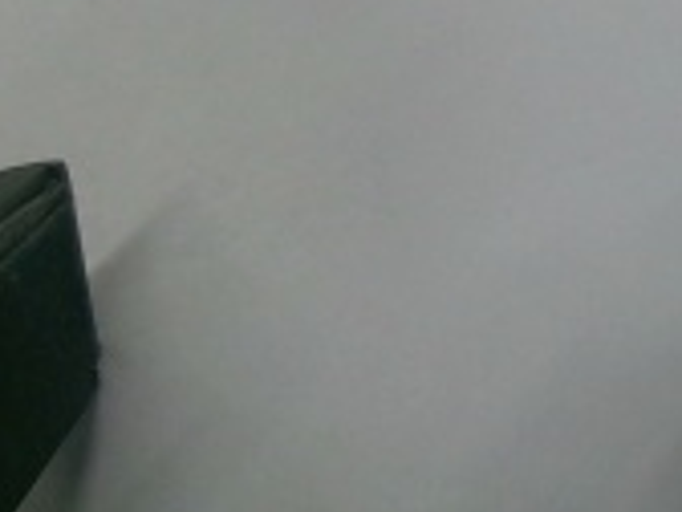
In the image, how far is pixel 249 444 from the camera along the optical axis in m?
0.102

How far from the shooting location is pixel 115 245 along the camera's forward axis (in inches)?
4.43

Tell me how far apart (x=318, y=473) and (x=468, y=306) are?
0.085ft

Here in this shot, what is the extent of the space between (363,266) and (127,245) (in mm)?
29

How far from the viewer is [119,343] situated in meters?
0.097

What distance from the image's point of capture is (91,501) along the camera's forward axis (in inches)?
3.48

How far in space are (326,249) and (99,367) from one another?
1.17 inches

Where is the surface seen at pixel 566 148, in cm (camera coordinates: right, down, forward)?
(3.0, -1.4, 11.2)

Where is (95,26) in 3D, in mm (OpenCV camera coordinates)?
(-33, -31, 124)

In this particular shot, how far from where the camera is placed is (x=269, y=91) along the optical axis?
0.389 ft

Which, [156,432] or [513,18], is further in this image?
[513,18]

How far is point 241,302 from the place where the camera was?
0.356 ft

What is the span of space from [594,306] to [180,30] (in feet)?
0.219

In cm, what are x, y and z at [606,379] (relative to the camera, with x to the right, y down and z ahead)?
(3.1, 1.5, 10.1)

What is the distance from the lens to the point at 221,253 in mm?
111

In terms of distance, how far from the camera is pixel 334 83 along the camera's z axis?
0.388ft

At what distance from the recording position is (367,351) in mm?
105
